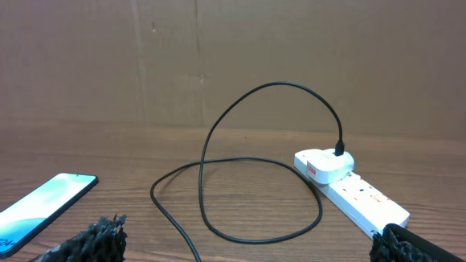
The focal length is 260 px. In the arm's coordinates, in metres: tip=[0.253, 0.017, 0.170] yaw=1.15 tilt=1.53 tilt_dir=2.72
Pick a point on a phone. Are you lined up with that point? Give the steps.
Phone: at (30, 214)
Where the gripper would land if lowered vertically: below the image
Error right in the image ≈ -0.302 m
Error up in the image ≈ 0.198 m
Image right, in the arm's axes = (cos(yaw), sin(yaw)) = (cos(1.15), sin(1.15)) = (0.408, 0.913)
Image up, in the arm's axes = (-sin(yaw), cos(yaw)) = (-0.913, 0.408)
Move = error right * image right + error up * image up = -0.302 * (0.408, 0.913) + 0.198 * (-0.913, 0.408) = (-0.304, -0.195) m
Target = tip + move = (0.253, 0.017) + (-0.304, -0.195) = (-0.051, -0.178) m
Distance to move = sqrt((-0.304)^2 + (-0.195)^2) = 0.361 m
Lined up (within 0.02 m)? 0.361 >= 0.02, so no
